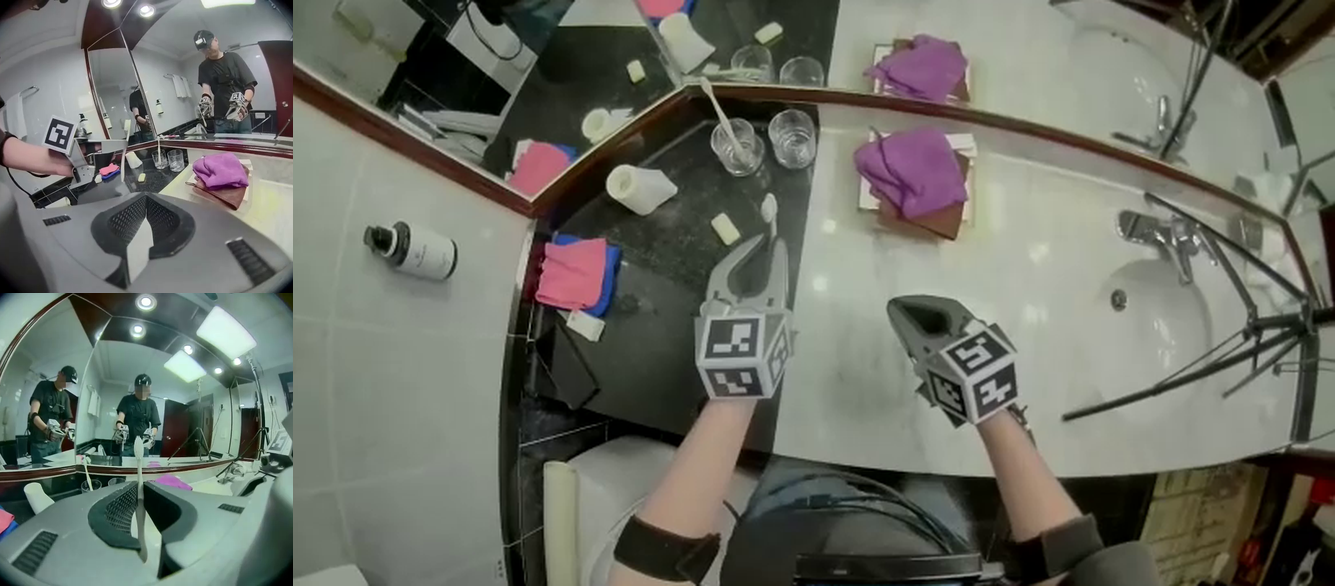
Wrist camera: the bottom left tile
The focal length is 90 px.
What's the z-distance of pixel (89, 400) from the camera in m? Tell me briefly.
Close to 1.05 m.

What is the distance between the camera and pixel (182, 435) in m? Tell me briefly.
About 2.05 m.

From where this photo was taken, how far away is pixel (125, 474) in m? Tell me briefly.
Close to 0.37 m.

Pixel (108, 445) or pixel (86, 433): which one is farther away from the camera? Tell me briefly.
That would be pixel (108, 445).

